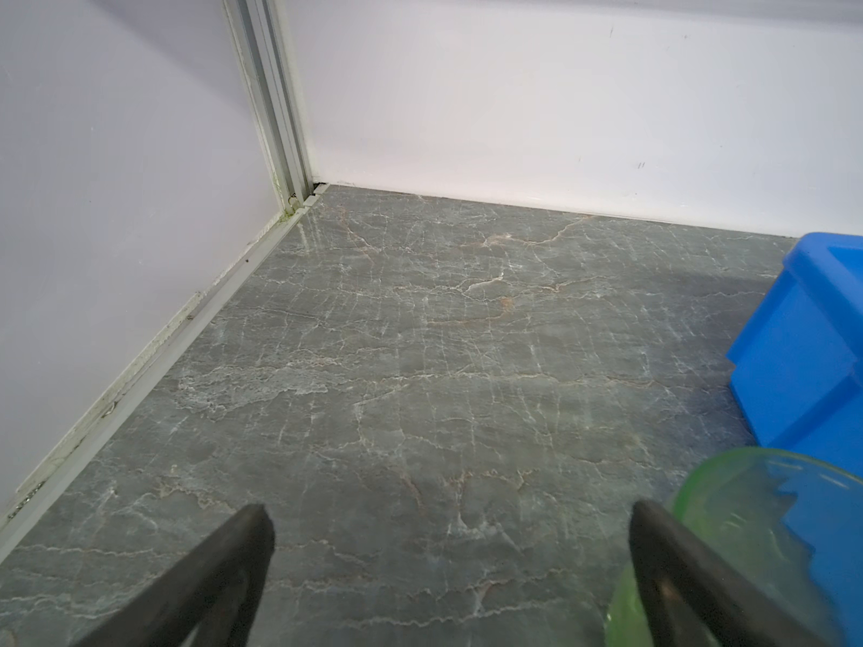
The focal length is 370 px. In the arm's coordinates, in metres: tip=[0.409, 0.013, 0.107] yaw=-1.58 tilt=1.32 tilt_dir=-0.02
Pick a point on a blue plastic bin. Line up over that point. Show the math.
Blue plastic bin: at (841, 353)
Going straight down, the gripper lands at: (435, 622)
Gap right in the image ≈ 0.173 m
Gap up in the image ≈ 0.069 m
Image right, in the arm's axes = (cos(yaw), sin(yaw)) = (cos(-1.58), sin(-1.58)) = (-0.009, -1.000)
Image up, in the arm's axes = (-sin(yaw), cos(yaw)) = (1.000, -0.009)
Move = gap right × image right + gap up × image up = 0.173 × (-0.009, -1.000) + 0.069 × (1.000, -0.009) = (0.067, -0.174) m
New position = tip + move = (0.409, 0.013) + (0.067, -0.174) = (0.476, -0.161) m
Distance to move = √(0.067² + (-0.174)²) = 0.186 m
Lined up before the move (within 0.02 m)? 0.186 ≥ 0.02, so no
